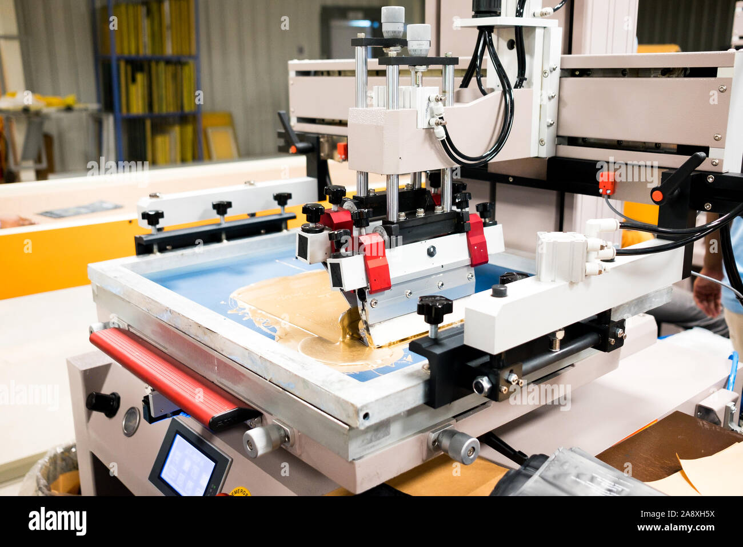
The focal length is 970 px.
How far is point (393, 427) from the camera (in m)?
1.221
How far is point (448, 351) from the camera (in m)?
1.216
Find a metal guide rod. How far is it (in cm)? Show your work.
Position in the image: (393, 106)
Endpoints: (393, 51), (393, 221)
Size in the image = 221 - 51 = 170 px
Actual size ≈ 23.6 cm
Depth = focal length * actual size / size in the image = 970 * 23.6 / 170 = 134.7 cm
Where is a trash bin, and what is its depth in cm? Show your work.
Position in the image: (54, 474)
Endpoints: (21, 495), (76, 458)
Size in the image = sqrt((76 - 21)^2 + (495 - 458)^2) = 66 px
Actual size ≈ 13.0 cm
Depth = focal length * actual size / size in the image = 970 * 13.0 / 66 = 191.1 cm
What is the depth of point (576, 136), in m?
1.525
